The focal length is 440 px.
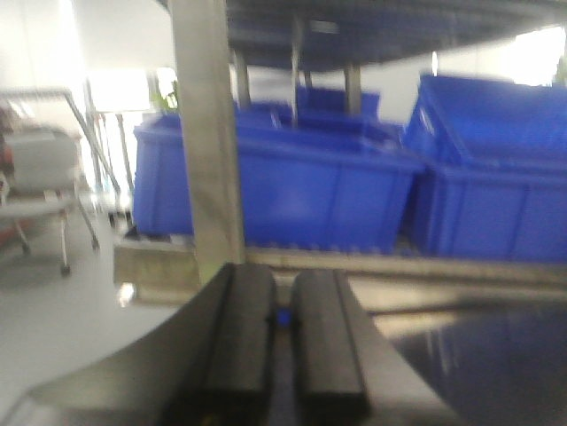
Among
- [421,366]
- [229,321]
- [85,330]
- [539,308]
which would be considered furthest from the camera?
[85,330]

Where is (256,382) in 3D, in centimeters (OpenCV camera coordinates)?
(-0.3, 3.2, 7.4)

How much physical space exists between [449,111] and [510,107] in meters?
0.131

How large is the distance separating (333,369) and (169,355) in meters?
0.029

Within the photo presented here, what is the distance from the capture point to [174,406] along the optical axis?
64mm

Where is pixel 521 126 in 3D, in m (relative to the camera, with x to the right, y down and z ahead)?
(0.554, -0.148, 0.984)

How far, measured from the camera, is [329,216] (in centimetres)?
73.2

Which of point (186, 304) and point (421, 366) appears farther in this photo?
point (421, 366)

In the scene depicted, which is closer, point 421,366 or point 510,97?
point 421,366

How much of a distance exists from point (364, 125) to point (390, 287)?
2.318ft

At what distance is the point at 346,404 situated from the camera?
0.224 feet

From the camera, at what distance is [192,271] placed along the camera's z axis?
0.662 meters

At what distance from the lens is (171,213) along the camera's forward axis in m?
0.695

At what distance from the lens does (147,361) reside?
0.075 m

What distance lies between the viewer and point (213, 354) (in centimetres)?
8.0

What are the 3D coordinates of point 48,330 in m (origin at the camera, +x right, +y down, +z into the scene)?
(-1.046, 0.641, 2.063)

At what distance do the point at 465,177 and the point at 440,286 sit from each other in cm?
16.9

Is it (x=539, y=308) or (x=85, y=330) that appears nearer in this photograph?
(x=539, y=308)

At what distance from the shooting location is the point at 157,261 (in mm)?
655

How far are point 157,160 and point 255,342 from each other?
1.999 ft

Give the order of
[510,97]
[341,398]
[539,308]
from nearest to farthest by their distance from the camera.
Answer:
[341,398] → [539,308] → [510,97]

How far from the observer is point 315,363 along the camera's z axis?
0.078m

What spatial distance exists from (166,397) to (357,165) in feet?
2.212
